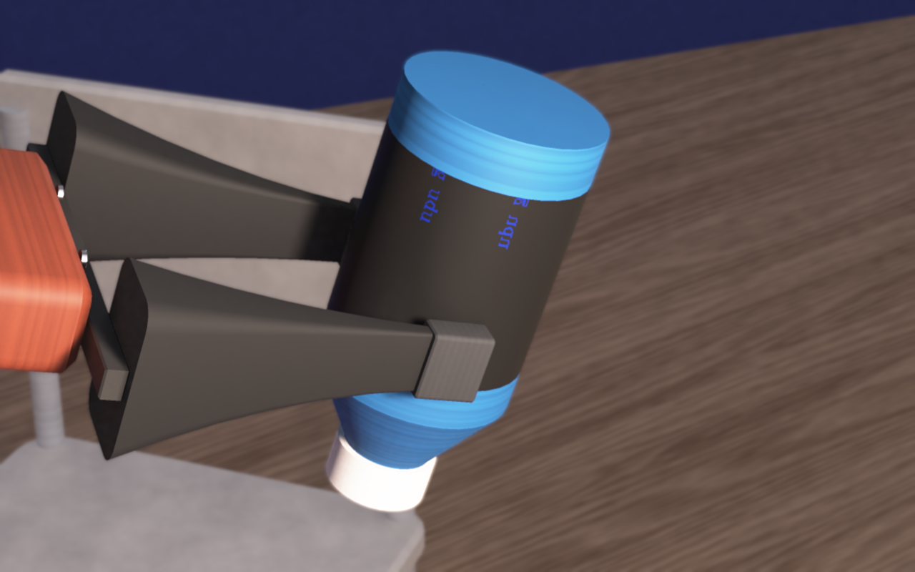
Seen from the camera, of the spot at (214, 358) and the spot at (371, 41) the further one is the spot at (371, 41).
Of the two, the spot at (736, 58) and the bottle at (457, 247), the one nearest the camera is the bottle at (457, 247).
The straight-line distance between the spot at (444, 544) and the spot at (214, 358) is seven feet.
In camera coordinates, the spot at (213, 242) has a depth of two feet.
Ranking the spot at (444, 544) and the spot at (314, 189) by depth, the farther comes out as the spot at (444, 544).
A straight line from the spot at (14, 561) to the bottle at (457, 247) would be four feet long.
